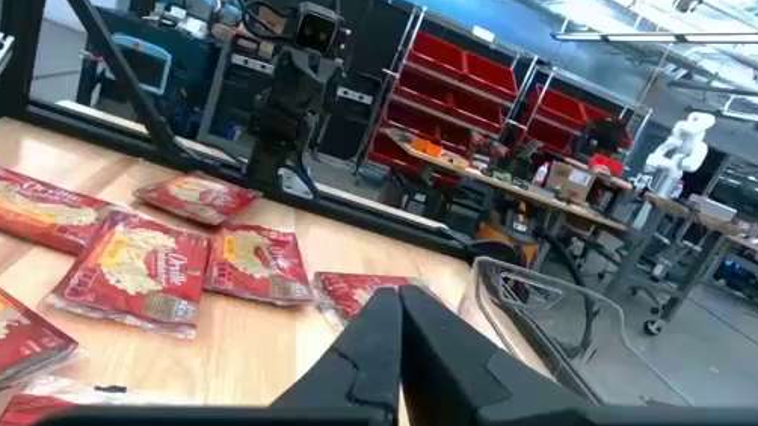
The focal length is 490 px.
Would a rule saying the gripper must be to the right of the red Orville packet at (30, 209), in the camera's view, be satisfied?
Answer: yes
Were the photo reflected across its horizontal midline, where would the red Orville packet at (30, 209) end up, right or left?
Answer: left
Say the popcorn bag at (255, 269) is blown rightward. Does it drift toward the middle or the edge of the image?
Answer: the middle
